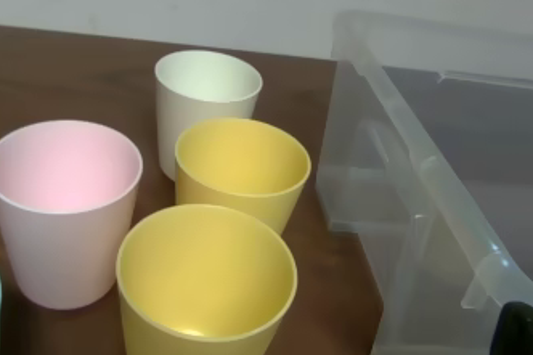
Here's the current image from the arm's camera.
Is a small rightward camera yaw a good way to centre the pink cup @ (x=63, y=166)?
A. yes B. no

B

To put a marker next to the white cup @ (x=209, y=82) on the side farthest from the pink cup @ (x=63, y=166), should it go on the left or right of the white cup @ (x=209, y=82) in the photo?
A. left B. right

B

